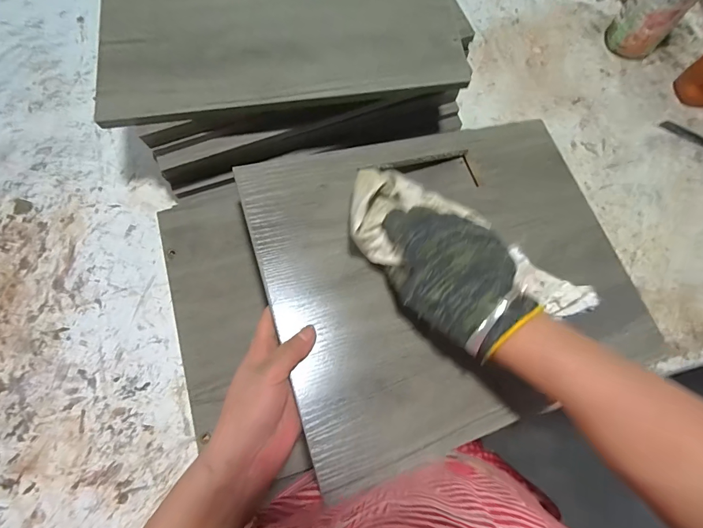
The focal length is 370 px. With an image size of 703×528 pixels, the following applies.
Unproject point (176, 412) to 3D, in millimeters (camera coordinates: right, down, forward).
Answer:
(-188, 160, 403)

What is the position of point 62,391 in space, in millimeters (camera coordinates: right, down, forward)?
(-317, 140, 409)

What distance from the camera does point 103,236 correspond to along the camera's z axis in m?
0.461

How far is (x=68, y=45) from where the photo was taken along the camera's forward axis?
53.1cm

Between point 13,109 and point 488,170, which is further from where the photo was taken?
point 13,109

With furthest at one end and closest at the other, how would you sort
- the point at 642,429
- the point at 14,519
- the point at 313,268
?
the point at 14,519 → the point at 313,268 → the point at 642,429

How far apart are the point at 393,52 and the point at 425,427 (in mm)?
373

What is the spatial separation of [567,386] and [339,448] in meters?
0.172

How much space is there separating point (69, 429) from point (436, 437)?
1.253 ft

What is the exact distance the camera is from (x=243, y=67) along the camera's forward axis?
0.388 meters

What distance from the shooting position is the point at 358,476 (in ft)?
0.939

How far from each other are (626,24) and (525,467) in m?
1.105

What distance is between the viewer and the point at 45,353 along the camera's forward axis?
0.419 m

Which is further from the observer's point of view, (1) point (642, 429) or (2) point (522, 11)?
(2) point (522, 11)

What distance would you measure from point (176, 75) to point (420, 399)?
1.276ft

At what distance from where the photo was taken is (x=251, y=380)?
10.65 inches

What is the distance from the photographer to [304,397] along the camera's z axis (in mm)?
300

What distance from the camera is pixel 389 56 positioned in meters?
0.398

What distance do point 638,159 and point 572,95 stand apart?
0.409ft

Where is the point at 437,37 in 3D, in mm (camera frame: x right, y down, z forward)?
(93, -244, 403)

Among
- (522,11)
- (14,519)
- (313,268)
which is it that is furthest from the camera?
(522,11)

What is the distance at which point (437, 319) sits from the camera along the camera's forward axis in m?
0.291

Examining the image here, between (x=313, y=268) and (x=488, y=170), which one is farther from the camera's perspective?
(x=488, y=170)
